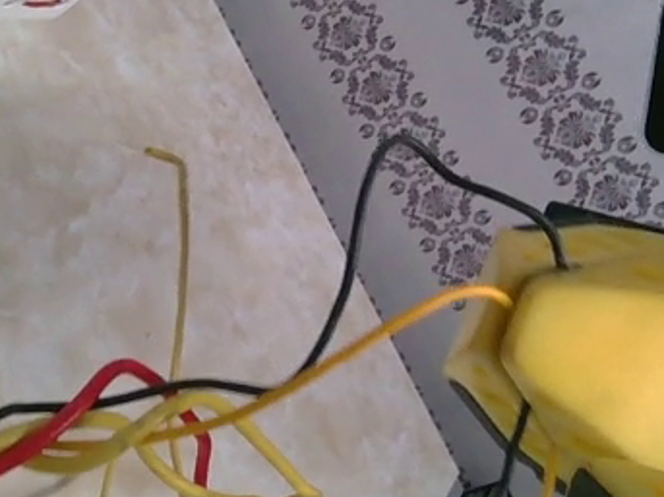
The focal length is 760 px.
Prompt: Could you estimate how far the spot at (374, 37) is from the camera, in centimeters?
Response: 69.6 centimeters.

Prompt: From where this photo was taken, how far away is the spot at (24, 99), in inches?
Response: 15.4 inches.

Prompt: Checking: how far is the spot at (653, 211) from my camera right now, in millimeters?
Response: 635 millimeters.

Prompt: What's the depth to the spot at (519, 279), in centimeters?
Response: 13.0 centimeters.

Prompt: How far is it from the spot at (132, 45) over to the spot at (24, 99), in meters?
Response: 0.135 meters.

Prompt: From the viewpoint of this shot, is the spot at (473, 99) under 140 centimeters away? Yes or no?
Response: Yes.

